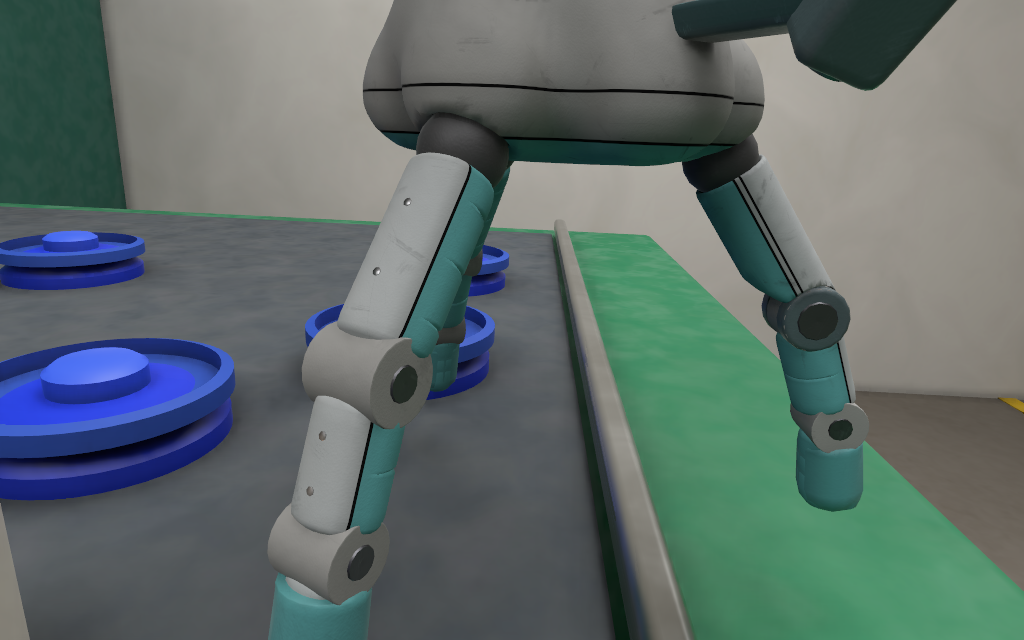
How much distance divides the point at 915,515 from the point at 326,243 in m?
0.74

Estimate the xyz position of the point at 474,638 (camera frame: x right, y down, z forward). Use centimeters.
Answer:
(-1.2, 10.5, 21.1)

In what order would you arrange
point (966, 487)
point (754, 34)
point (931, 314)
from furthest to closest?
point (931, 314), point (966, 487), point (754, 34)

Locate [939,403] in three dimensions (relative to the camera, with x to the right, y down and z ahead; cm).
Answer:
(165.4, 32.3, 246.8)

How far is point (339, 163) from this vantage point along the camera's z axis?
2369mm

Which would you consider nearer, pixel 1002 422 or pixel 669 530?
pixel 669 530

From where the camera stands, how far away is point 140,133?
2.36m

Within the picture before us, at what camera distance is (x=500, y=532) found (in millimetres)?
266

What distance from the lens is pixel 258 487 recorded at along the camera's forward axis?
0.29 m

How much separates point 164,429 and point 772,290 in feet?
0.86

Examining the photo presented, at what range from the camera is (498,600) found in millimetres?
228

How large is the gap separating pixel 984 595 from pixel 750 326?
236.2 centimetres

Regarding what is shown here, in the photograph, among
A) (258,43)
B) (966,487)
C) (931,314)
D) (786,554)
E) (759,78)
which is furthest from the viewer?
(931,314)

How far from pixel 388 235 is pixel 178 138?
2.60 meters

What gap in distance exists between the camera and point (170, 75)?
230.0 cm

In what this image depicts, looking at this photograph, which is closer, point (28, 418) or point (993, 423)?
point (28, 418)

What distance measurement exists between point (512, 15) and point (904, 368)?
2845 mm

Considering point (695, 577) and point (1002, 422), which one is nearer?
point (695, 577)

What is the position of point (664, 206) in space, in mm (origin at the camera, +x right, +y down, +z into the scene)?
(567, -422, 2372)

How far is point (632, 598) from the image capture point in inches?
8.27

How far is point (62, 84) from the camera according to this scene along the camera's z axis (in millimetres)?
2075

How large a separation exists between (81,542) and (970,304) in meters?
2.92

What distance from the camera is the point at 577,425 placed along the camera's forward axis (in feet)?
1.20
